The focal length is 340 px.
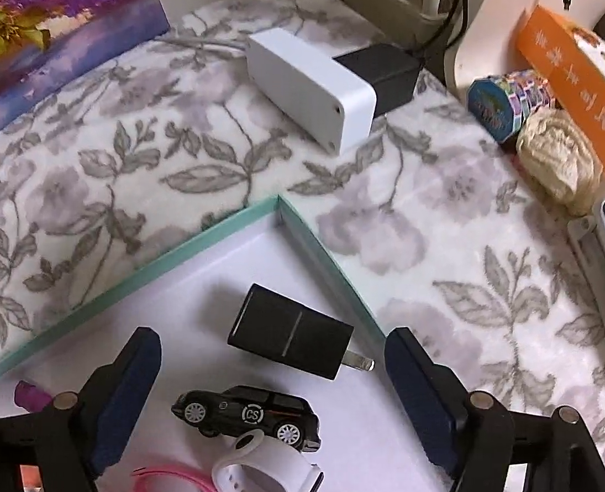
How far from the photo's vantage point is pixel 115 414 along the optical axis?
0.231 feet

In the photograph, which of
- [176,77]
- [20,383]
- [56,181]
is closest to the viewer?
[20,383]

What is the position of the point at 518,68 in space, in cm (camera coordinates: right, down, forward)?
(23.7, -18.5, 27.3)

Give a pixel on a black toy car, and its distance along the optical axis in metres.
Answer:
(250, 412), 0.140 metres

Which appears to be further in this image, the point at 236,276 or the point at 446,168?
the point at 446,168

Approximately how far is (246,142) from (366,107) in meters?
0.091

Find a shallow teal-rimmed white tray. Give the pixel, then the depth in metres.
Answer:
(188, 248), 0.178 metres

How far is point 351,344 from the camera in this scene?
178mm

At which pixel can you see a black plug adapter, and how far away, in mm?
(291, 329), 146 mm

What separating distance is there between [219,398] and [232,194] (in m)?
0.132

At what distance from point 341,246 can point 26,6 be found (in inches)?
15.33

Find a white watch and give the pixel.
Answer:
(272, 486)

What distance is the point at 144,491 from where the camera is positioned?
0.461ft

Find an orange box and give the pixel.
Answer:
(598, 83)

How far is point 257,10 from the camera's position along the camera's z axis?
31.3 cm

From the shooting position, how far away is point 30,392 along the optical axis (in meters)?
0.156

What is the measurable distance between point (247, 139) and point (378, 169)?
0.315ft

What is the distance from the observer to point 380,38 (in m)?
0.285

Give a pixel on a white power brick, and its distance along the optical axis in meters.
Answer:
(308,88), 0.203 meters

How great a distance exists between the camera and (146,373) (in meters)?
0.095

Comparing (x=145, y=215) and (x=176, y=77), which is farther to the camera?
(x=176, y=77)

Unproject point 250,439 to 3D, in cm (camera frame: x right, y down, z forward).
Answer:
(-2.1, 8.4, 13.0)

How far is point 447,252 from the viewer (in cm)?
20.0
